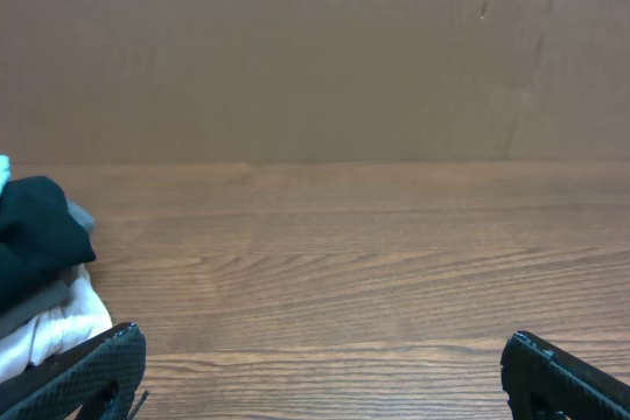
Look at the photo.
Question: Sliding the cloth at (77, 320) straight sideways out of the frame, which way is the shorter trip, left or right?
Answer: Left.

Question: Would a gripper nudging the black garment at (26, 240) straight to the image's closest side edge push it right or left?
Answer: Left.

